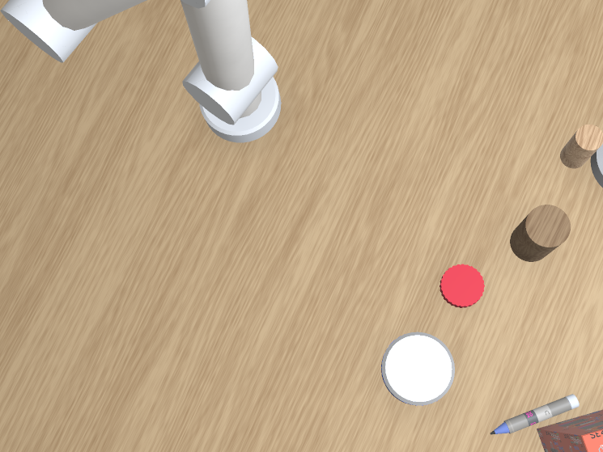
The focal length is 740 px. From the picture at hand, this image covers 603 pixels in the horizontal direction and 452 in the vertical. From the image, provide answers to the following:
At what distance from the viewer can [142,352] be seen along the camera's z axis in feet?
3.048

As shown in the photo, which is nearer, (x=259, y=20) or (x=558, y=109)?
(x=558, y=109)

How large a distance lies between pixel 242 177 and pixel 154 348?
24.7 centimetres

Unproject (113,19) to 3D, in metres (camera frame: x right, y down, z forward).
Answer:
(-0.265, -0.291, 1.041)

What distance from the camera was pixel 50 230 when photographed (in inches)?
38.42

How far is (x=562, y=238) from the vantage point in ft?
2.733

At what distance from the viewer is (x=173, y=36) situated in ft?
3.373

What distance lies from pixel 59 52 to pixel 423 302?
51.0 centimetres

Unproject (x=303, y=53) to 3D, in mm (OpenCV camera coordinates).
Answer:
(2, -234, 1007)

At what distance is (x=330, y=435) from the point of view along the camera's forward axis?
889 millimetres

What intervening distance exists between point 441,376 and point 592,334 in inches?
7.67

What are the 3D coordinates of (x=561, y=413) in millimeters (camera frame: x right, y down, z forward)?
(303, 219, 865)

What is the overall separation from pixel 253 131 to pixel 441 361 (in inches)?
14.55

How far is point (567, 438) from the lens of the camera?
74.7 cm

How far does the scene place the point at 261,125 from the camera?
0.953 meters

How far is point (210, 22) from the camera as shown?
0.682m

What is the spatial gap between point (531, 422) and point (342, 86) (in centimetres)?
48.5

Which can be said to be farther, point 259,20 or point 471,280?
point 259,20

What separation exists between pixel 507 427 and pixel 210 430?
0.353 metres

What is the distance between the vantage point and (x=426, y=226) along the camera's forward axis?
3.080ft
